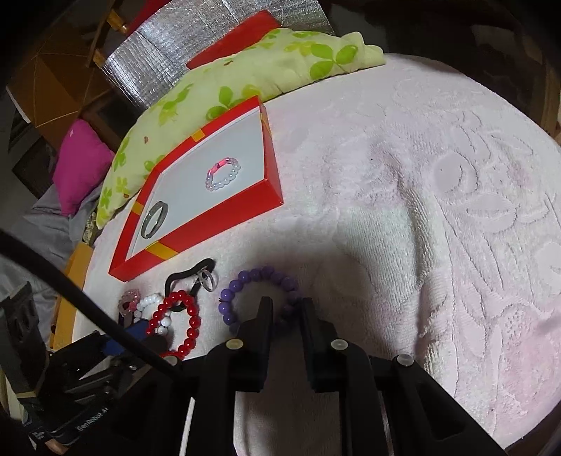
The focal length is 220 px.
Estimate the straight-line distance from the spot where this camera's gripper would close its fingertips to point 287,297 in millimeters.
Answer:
6

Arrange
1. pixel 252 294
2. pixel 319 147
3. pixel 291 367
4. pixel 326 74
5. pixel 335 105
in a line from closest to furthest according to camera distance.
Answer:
pixel 291 367
pixel 252 294
pixel 319 147
pixel 335 105
pixel 326 74

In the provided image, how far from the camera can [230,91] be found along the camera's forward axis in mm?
324

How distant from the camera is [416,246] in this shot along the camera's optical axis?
11.0cm

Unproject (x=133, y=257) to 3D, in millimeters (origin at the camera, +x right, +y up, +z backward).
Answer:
(-174, -13, -205)

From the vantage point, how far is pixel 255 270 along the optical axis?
0.150 meters

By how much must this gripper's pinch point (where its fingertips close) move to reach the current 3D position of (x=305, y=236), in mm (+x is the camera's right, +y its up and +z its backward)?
(14, 43, -22)

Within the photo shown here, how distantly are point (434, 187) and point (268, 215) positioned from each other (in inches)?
5.29

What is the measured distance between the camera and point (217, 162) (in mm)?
273

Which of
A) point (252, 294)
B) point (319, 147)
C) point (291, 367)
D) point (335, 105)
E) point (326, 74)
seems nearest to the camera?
point (291, 367)

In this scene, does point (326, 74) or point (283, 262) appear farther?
point (326, 74)

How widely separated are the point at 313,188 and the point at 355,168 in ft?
0.134

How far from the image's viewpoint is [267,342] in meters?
0.085

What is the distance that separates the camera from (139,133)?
1.304 ft

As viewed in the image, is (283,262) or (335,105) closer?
(283,262)

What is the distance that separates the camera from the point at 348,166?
17.3 cm

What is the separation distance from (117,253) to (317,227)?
0.298 m

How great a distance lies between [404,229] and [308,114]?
0.732 feet

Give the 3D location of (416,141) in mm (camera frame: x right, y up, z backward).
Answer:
(123, 98, -155)

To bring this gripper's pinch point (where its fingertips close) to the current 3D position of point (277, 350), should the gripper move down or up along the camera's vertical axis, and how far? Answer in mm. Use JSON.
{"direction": "down", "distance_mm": 26}

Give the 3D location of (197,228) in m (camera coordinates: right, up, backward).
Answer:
(-0.078, 0.017, -0.183)

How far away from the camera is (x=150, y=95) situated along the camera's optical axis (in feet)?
2.340

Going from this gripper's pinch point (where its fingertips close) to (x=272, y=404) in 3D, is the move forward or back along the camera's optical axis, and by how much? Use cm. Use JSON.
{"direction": "back", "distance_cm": 2.6}

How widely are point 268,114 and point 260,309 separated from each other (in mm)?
321

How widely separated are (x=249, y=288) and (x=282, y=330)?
0.041 m

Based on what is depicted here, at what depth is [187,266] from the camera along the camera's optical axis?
0.643ft

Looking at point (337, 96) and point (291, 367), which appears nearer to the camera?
point (291, 367)
